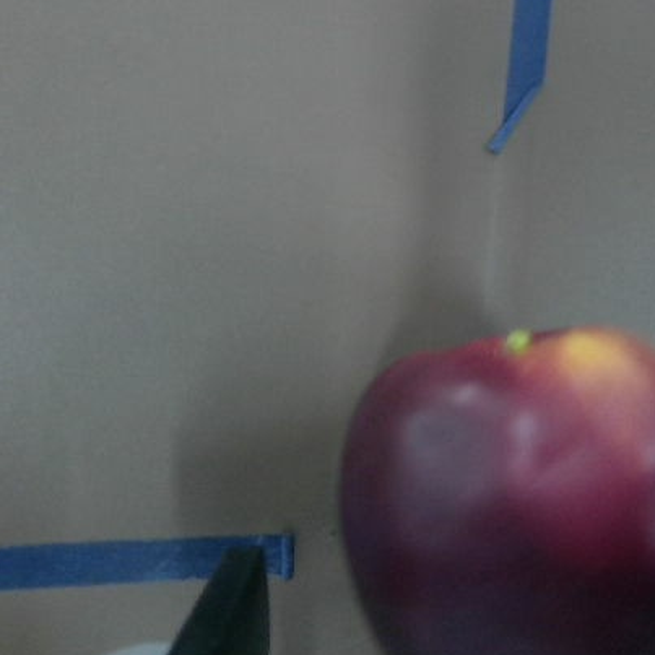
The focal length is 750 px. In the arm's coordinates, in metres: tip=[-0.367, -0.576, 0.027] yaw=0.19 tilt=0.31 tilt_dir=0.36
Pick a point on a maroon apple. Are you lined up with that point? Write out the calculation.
Maroon apple: at (535, 504)
Spot straight below the gripper: (491, 559)
Error right in the image ~ 0.007 m
Error up in the image ~ 0.014 m
Image right, in the arm's axes = (cos(yaw), sin(yaw)) = (cos(0.19), sin(0.19)) = (0.982, 0.189)
Image up, in the arm's axes = (-sin(yaw), cos(yaw)) = (-0.189, 0.982)
Move = error right * image right + error up * image up = 0.007 * (0.982, 0.189) + 0.014 * (-0.189, 0.982) = (0.004, 0.015) m
Goal = tip + move = (-0.367, -0.576) + (0.004, 0.015) = (-0.363, -0.561) m
Distance to move = sqrt(0.004**2 + 0.015**2) = 0.016 m
Lined up (within 0.02 m)? 0.016 < 0.02, so yes
